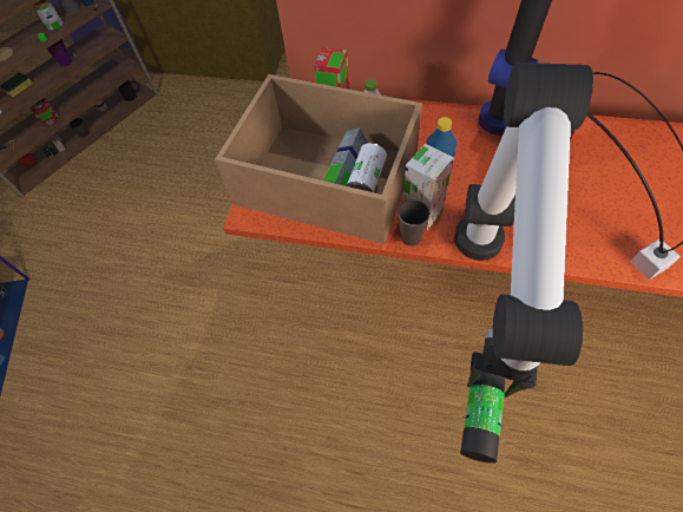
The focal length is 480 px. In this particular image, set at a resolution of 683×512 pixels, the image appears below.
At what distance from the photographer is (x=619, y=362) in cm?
173.4

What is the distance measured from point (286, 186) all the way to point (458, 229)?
1.327 feet

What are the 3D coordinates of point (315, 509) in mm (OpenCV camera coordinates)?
(-83, 815, 1556)

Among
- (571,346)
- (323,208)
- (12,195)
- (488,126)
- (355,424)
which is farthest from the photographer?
(12,195)

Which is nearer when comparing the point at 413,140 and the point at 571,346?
the point at 571,346

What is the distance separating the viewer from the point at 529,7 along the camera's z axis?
1.036m

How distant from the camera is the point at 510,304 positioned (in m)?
0.606

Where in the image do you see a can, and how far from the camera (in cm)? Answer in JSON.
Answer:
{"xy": [367, 168], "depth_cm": 111.8}

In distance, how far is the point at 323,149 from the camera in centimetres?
129.8

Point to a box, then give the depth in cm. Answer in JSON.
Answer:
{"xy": [428, 179], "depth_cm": 99.9}

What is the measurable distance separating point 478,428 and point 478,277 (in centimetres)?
119.9

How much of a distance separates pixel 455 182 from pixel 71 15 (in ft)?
6.530

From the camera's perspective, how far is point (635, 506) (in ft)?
4.936

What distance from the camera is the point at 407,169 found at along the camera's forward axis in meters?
1.018

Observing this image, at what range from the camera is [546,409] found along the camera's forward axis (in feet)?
5.469

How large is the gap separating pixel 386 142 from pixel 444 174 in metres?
0.292

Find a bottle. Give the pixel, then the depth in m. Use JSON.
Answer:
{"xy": [484, 415], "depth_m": 0.816}

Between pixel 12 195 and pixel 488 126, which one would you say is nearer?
pixel 488 126

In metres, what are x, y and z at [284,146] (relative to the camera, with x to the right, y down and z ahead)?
(-0.155, -0.300, 1.311)

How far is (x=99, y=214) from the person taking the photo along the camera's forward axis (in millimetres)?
2234

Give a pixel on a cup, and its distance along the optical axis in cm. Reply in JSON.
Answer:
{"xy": [414, 216], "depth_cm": 111.1}
